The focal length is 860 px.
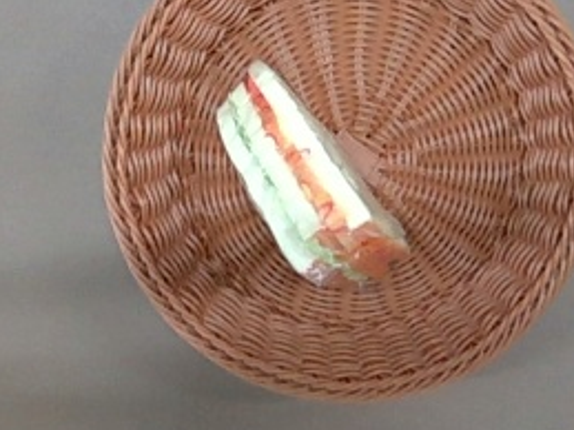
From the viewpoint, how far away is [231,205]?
0.561 m

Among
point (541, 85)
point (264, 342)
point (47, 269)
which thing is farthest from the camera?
point (47, 269)

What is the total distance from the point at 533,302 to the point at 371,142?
0.140 meters

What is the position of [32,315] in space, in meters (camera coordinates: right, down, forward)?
(-0.176, 0.070, 0.594)

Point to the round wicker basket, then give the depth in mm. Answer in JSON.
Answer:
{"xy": [475, 80], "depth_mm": 537}

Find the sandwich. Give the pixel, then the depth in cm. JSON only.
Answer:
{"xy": [309, 180], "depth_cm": 46.2}

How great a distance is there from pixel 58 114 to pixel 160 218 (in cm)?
10.0

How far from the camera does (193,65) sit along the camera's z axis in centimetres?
53.9

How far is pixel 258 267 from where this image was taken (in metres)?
0.566

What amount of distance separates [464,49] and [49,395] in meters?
0.366

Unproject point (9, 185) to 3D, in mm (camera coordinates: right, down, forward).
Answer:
(-184, -19, 578)

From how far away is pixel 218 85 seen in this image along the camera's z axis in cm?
54.7

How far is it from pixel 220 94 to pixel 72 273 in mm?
161

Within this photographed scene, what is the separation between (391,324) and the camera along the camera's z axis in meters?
0.561

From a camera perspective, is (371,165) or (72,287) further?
(72,287)

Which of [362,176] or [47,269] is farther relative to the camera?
[47,269]

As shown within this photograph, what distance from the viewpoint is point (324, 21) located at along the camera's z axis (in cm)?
53.7

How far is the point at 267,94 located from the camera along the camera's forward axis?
0.511 meters

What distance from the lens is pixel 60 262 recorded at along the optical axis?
0.586 meters
